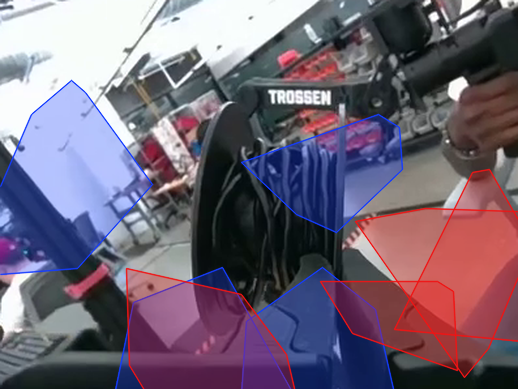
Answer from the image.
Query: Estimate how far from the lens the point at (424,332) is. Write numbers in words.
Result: sixty-one millimetres
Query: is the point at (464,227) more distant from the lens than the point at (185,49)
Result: no
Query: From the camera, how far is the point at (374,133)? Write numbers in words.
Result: three thousand eight hundred eighty-three millimetres
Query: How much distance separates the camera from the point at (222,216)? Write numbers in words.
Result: one hundred nine millimetres
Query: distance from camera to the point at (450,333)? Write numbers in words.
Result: sixty-one millimetres
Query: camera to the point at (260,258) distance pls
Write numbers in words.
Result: one hundred twelve millimetres
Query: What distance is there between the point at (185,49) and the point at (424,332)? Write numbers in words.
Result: five thousand nine hundred forty-five millimetres
